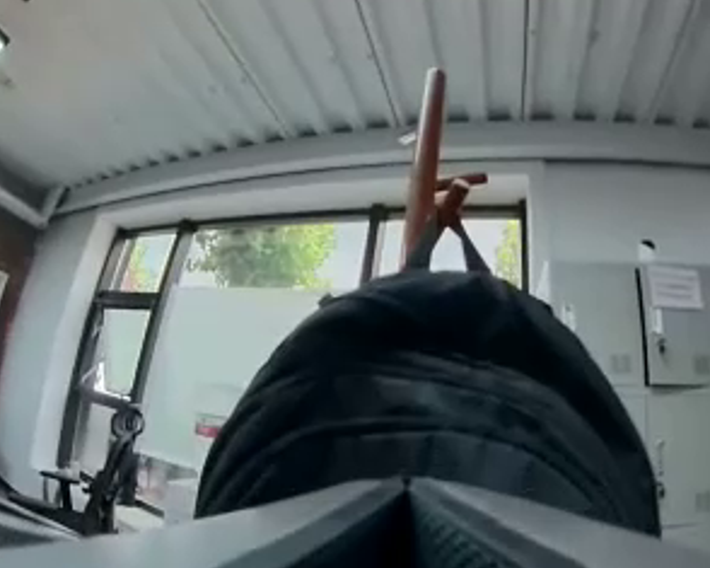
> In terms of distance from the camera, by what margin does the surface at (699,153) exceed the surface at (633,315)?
48 cm farther.
